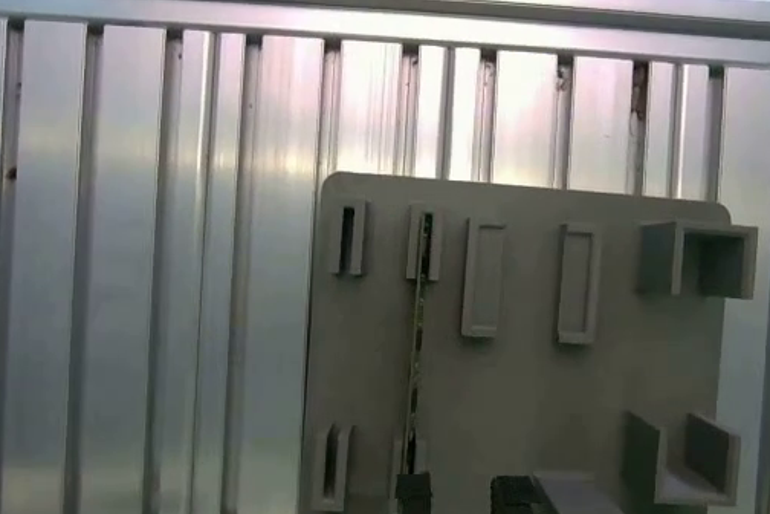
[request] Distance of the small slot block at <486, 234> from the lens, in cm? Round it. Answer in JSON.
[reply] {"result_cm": 29}
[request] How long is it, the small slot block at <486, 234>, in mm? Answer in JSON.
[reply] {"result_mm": 56}
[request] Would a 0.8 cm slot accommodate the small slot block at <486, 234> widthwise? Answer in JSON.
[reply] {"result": false}
